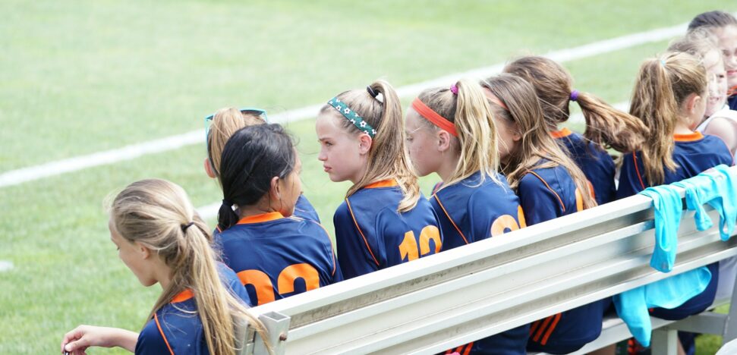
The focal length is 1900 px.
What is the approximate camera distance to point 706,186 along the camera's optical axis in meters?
7.37

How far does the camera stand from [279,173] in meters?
6.49

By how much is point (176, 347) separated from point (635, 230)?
2226 millimetres

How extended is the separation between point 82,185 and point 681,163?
29.5 ft

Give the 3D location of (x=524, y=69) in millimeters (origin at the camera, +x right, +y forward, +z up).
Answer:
(717, 8695, 496)

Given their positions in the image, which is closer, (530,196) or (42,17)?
(530,196)

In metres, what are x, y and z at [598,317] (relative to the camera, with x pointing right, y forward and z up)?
(0.91, 7.48, -0.55)

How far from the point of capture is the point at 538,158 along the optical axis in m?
7.77

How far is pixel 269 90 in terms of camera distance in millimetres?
23391

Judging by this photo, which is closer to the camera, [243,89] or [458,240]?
[458,240]

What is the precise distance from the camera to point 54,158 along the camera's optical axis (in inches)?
699

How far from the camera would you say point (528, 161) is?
25.5 feet

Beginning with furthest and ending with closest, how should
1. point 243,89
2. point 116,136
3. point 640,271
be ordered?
point 243,89 → point 116,136 → point 640,271

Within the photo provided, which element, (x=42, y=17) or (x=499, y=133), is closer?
(x=499, y=133)

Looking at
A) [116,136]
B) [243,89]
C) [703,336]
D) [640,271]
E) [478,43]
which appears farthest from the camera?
[478,43]

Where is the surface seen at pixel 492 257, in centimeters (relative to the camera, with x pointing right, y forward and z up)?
(40, 611, -26)

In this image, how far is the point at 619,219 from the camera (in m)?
6.90

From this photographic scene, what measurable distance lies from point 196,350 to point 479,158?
2.17m

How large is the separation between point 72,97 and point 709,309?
1434 cm

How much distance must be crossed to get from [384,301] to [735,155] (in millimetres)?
3656

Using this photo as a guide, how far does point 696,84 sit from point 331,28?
22739mm

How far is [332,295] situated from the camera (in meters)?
5.30

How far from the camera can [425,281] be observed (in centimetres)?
576
